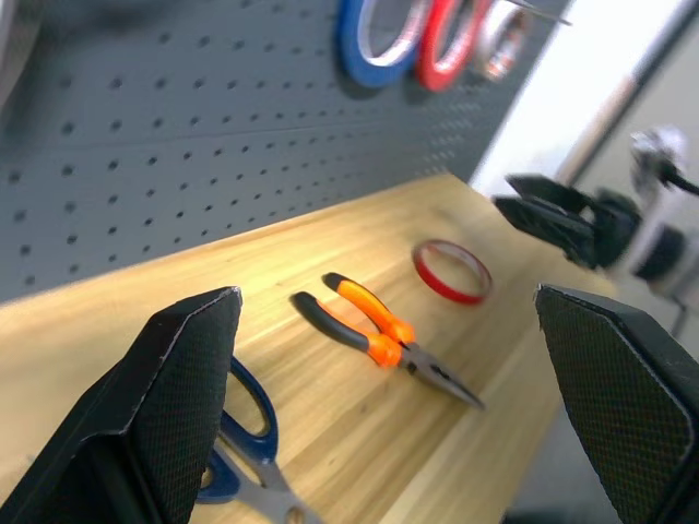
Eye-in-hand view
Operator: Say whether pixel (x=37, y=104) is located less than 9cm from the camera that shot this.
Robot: no
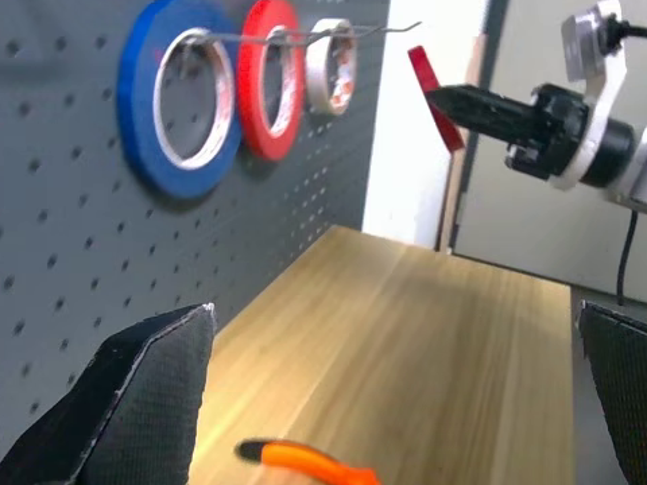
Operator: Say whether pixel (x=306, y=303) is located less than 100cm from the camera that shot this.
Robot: yes
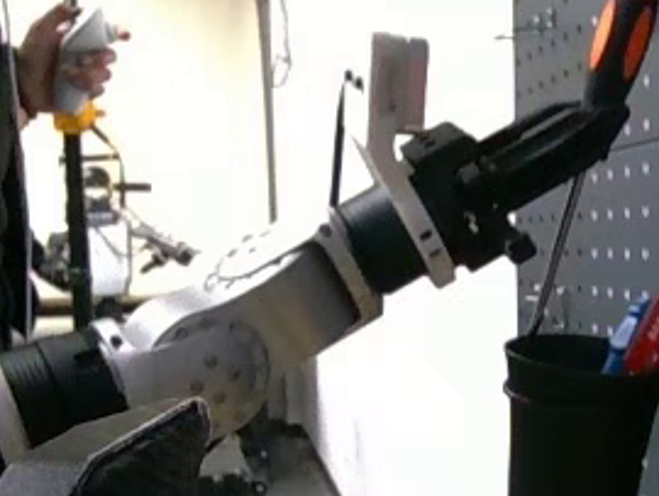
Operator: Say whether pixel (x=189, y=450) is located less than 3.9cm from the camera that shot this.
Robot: no
